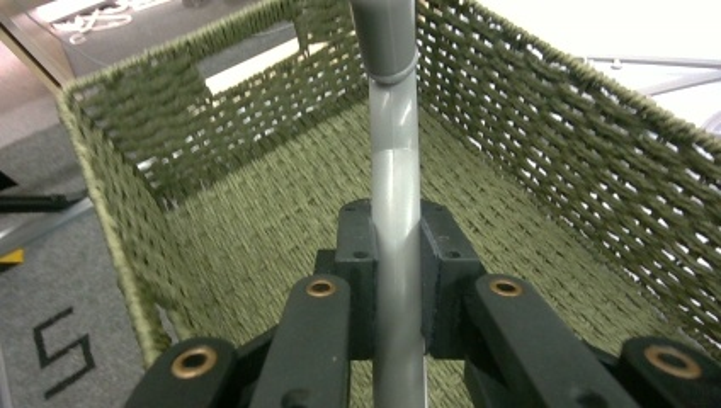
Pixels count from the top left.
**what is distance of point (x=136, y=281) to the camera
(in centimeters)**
15.5 centimeters.

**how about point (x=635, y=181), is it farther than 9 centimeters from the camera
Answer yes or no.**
Yes.

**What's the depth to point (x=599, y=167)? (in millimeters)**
223 millimeters.

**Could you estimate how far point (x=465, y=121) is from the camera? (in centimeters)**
31.1 centimeters.

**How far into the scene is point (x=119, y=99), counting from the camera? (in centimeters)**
24.0 centimeters.

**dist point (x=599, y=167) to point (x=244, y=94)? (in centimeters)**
25.7 centimeters.

